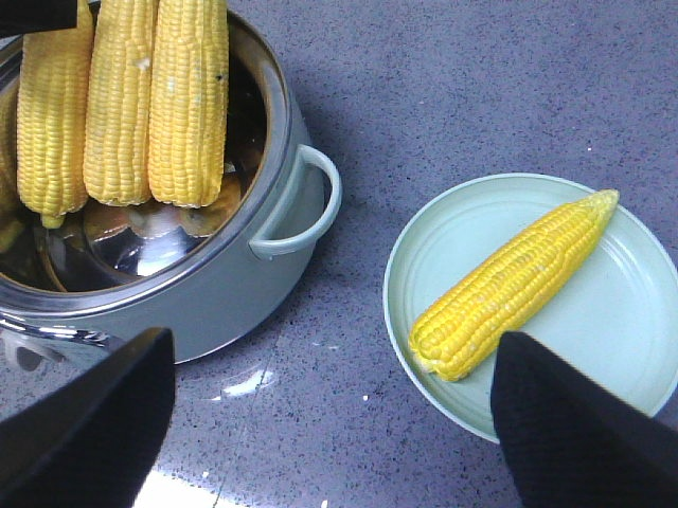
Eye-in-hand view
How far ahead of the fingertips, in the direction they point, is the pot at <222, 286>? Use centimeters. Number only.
17.9
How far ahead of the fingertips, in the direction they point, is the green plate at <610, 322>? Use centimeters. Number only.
21.6
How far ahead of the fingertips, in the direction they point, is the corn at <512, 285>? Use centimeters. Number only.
20.3
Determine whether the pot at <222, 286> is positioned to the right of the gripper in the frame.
No
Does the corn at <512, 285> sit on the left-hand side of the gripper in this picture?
No
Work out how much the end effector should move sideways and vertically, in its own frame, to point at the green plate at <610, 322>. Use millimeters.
right 188, down 115
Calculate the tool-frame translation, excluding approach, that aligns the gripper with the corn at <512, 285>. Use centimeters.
right 11.3, down 7.9
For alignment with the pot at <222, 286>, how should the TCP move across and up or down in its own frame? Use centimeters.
left 6.7, down 6.8
